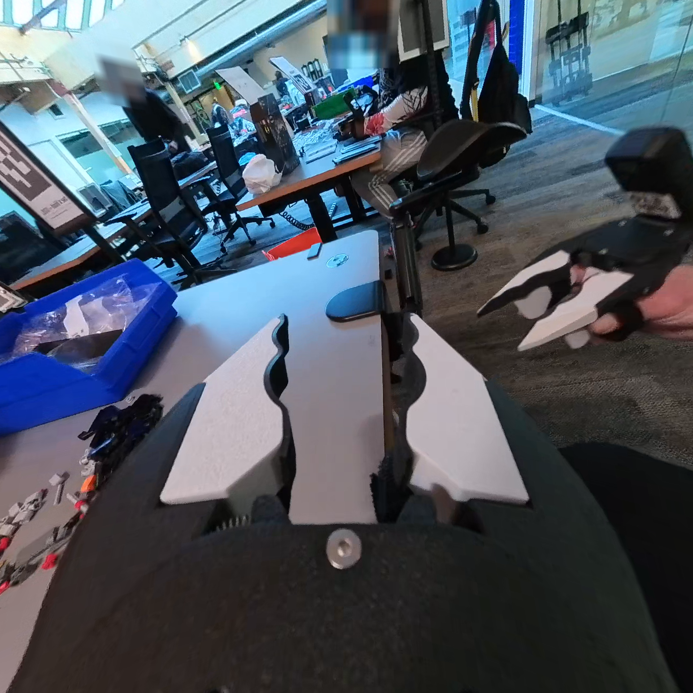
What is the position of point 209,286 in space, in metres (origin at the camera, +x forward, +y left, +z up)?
(0.544, 0.257, 0.112)

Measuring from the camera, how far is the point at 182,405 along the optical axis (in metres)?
0.083

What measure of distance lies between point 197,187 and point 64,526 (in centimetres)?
331.4

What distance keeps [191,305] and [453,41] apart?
4.908m

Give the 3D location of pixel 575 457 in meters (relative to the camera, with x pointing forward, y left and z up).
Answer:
(0.277, -0.218, -0.106)

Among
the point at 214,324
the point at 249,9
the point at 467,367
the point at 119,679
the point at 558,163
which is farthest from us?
the point at 249,9

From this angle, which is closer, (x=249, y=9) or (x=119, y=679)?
(x=119, y=679)

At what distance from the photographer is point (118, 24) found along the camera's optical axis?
4551mm

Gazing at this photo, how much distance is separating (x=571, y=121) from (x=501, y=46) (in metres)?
1.763

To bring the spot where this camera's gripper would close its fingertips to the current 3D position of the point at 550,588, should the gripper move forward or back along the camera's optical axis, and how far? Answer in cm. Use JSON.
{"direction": "back", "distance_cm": 10.7}

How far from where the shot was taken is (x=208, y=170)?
121.73 inches

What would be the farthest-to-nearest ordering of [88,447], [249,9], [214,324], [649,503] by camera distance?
[249,9]
[214,324]
[88,447]
[649,503]

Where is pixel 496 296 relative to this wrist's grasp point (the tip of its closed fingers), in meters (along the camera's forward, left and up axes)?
(0.158, -0.160, 0.038)

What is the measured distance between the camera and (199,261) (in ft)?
10.954

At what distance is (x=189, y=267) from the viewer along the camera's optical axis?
8.374ft

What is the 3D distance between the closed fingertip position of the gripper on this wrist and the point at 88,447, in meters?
0.359

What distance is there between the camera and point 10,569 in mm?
235

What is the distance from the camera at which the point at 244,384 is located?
9.0cm

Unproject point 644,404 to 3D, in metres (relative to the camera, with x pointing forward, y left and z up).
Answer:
(0.834, -0.855, -0.165)

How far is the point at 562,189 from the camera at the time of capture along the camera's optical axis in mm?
1770

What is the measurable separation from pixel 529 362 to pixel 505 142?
3.002 ft

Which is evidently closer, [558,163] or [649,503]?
[649,503]

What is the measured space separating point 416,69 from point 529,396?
1.437 meters

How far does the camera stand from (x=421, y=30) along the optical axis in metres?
1.101

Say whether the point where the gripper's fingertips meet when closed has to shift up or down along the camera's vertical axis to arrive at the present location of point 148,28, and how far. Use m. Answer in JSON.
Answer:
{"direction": "up", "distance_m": 5.023}

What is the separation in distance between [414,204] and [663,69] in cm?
400.4

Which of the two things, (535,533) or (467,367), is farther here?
(467,367)
